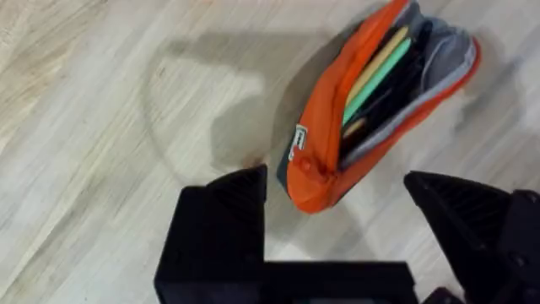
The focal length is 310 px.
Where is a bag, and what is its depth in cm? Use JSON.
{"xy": [326, 161], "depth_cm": 26.4}
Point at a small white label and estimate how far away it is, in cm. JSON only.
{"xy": [300, 133], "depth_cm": 31.4}
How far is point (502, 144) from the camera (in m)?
0.372
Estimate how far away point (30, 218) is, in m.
0.354
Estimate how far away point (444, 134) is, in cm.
36.5
